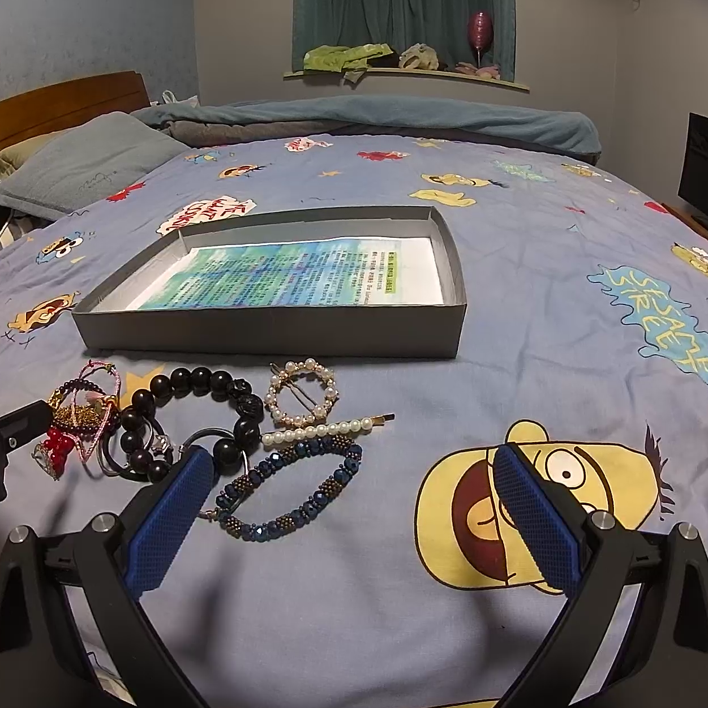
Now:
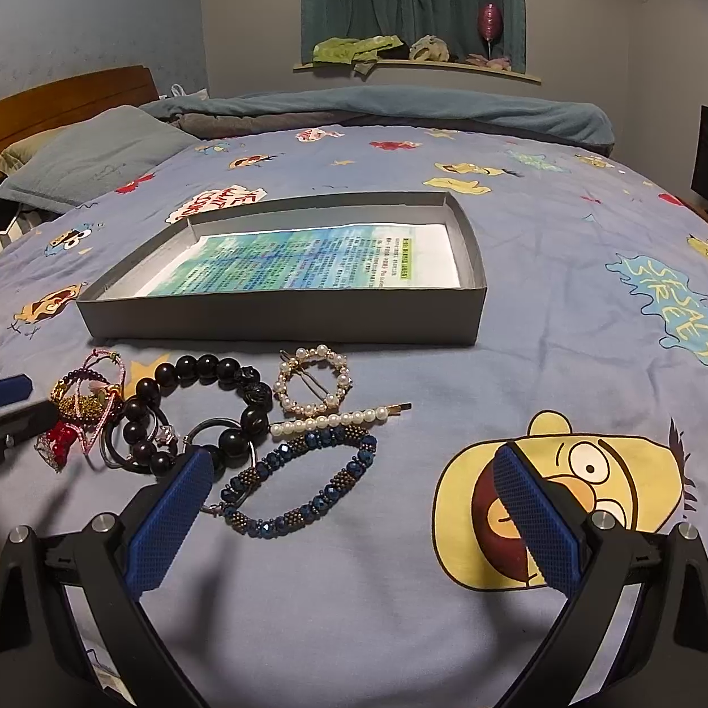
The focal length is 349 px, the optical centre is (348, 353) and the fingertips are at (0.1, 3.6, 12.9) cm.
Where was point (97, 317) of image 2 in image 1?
[91, 328]
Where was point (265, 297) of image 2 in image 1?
[255, 312]
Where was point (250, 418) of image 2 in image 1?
[243, 428]
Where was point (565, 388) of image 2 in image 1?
[542, 398]
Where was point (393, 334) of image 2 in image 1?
[378, 348]
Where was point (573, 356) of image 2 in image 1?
[551, 368]
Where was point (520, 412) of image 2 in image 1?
[498, 423]
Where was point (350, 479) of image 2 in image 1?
[337, 486]
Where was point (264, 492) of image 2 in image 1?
[256, 499]
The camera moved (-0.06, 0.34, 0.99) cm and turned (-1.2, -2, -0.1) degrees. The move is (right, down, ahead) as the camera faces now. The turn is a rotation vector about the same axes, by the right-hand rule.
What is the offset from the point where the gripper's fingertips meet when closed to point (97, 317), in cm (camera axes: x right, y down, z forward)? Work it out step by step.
Match in image 1: (91, 328)
Lens distortion: too large to triangulate
Depth by eye ~ 21.6 cm
Right of the camera ~ -19.3 cm
Down from the camera ~ -2.8 cm
From the fingertips = (right, down, depth) - fingertips = (-19.3, -2.8, 21.6) - (0.1, 3.6, 12.9) = (-19.4, -6.4, 8.7) cm
Would closing now pinch that exact spot? no
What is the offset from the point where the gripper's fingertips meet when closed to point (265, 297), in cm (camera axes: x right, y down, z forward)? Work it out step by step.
Match in image 1: (255, 312)
Lens distortion: small
Without the rotation = (255, 312) rotated by (1.2, 2, 0.1) degrees = (268, 305)
Parallax in y = 305 - 297 = 8 px, too small to triangulate
Depth by eye ~ 18.1 cm
Right of the camera = (x - centre x) * depth / focal length = (265 - 348) * 18.1 / 349 = -4.3 cm
Down from the camera = (y - centre y) * depth / focal length = (297 - 353) * 18.1 / 349 = -2.9 cm
From the fingertips = (right, down, depth) - fingertips = (-4.3, -2.9, 18.1) - (0.1, 3.6, 12.9) = (-4.4, -6.5, 5.2) cm
Would closing now pinch that exact spot? no
